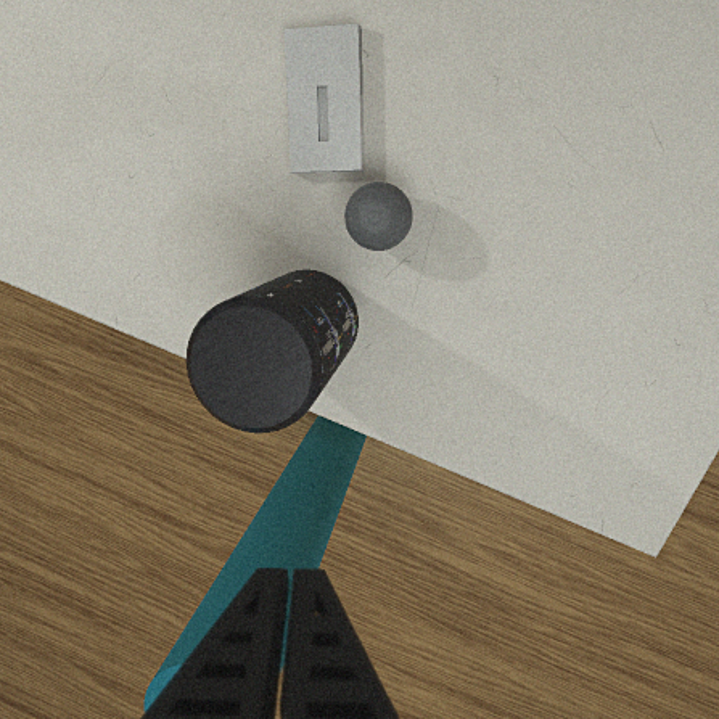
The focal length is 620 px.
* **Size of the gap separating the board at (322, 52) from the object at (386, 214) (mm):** 11
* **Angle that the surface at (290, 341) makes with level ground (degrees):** 0
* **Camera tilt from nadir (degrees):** 17
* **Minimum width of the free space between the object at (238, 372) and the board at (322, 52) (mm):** 59
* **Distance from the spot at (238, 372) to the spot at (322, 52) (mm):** 197
